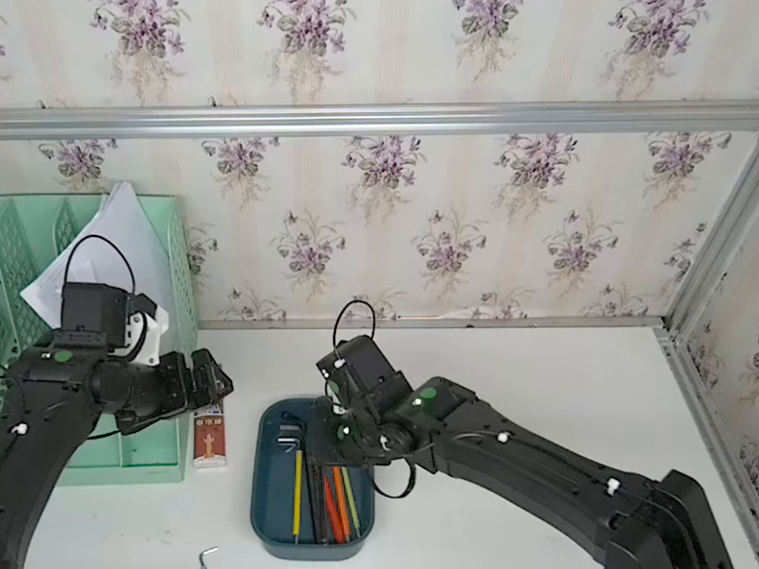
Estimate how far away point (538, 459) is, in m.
0.569
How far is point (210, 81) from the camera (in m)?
0.955
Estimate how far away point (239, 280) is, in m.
1.210
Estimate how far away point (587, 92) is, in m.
0.978
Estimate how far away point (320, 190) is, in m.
1.092
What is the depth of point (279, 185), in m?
1.073
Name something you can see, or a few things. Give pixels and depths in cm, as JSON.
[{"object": "white paper sheets", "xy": [117, 247], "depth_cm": 75.5}]
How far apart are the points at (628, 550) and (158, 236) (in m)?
0.818
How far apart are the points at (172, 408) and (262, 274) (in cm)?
49.4
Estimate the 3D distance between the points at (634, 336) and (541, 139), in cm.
40.6
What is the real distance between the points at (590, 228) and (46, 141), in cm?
85.1
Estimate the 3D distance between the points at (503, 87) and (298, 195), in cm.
33.3
